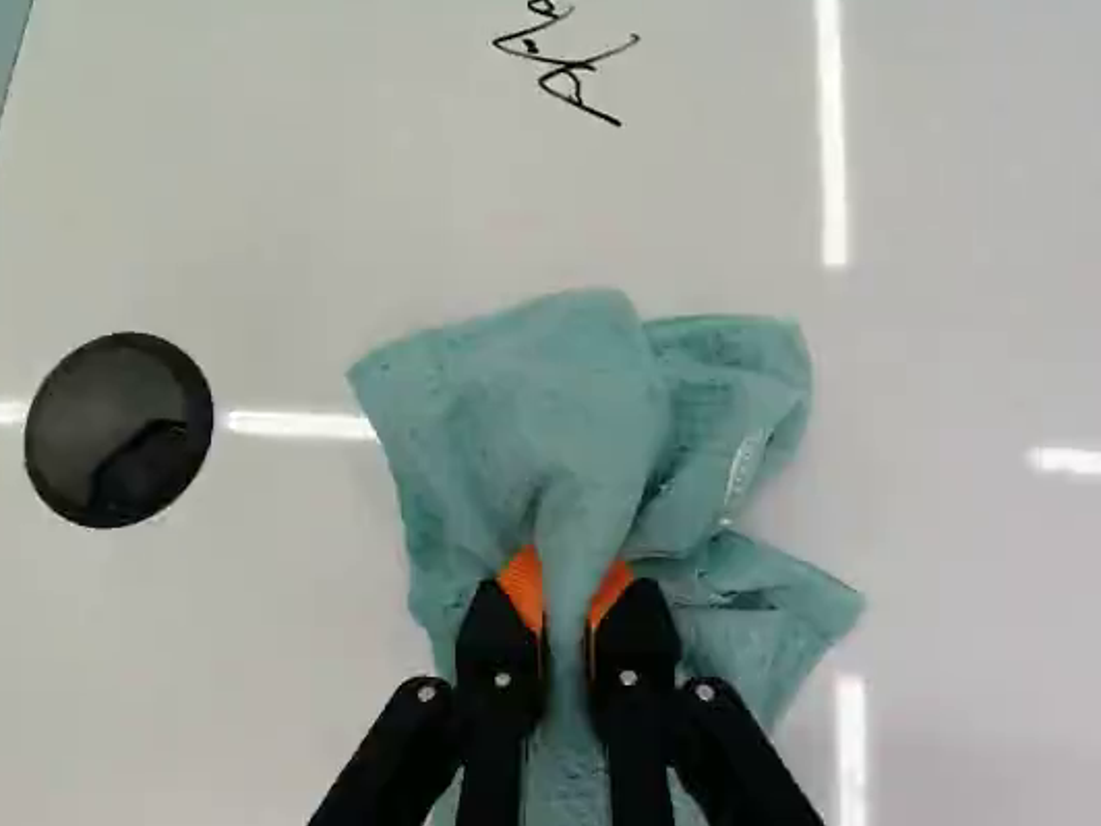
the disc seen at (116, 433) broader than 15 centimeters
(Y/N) N
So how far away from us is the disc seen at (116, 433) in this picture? 22.1 centimeters
